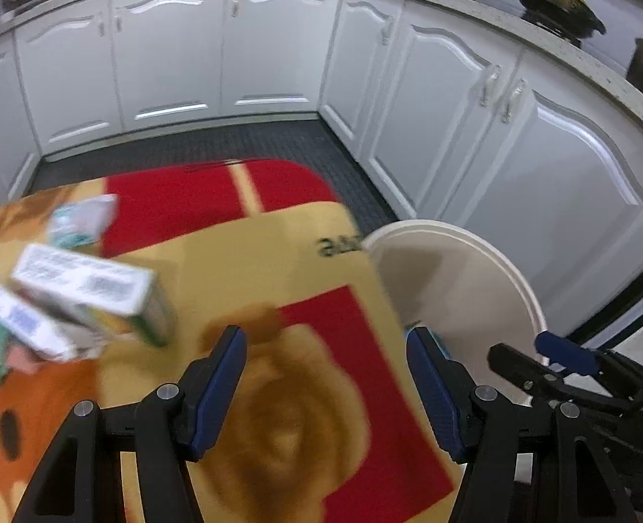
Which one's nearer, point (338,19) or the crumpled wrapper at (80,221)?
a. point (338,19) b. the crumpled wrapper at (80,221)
b. the crumpled wrapper at (80,221)
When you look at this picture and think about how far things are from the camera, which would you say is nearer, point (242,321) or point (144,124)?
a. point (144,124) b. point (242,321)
b. point (242,321)
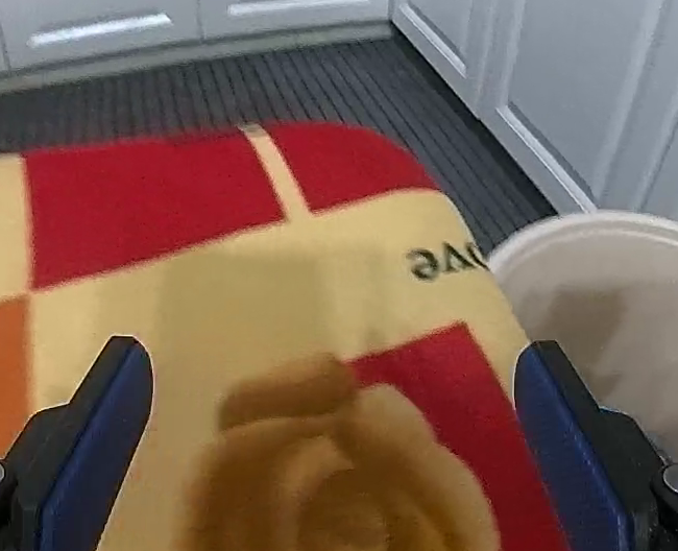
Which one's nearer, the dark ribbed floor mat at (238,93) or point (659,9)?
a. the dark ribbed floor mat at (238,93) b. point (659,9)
b. point (659,9)
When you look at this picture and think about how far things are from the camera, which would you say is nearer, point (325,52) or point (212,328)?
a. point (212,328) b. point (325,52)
a. point (212,328)
